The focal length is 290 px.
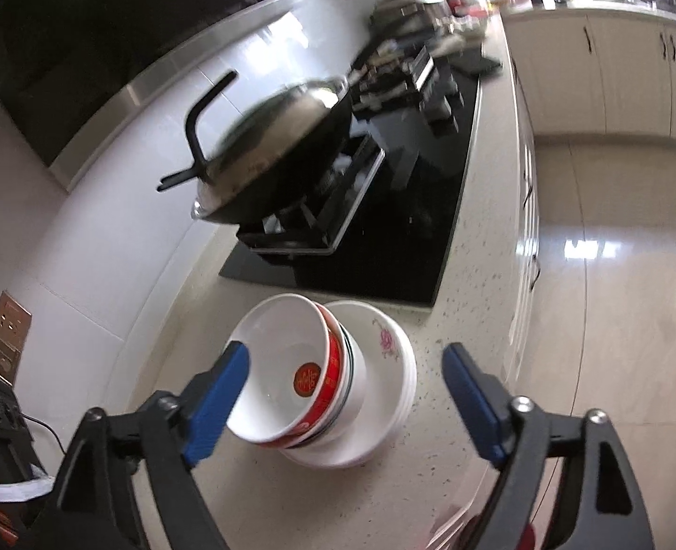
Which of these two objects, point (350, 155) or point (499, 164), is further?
point (350, 155)

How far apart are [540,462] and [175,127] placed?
27.14 inches

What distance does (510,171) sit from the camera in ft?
0.851

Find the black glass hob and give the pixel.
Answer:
(388,257)

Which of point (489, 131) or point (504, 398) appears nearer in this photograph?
point (504, 398)

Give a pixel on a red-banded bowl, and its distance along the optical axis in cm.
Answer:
(330, 375), 15.5 cm

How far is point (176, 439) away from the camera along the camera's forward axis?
0.198 feet

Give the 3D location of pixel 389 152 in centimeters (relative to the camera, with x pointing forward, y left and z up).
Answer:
(39.7, -7.6, 18.1)

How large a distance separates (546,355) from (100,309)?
1108 mm

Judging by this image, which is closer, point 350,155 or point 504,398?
point 504,398

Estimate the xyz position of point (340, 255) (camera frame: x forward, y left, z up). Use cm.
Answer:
(33.4, -0.3, 2.2)

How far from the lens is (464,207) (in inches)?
10.71

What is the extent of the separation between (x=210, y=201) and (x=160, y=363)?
36.7 centimetres

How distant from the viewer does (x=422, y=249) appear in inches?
10.71

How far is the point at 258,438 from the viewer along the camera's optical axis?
0.155 meters

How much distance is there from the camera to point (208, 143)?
0.545m

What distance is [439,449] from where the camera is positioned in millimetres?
167

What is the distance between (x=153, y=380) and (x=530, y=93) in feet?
5.298

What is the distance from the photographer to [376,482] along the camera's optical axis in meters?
0.176
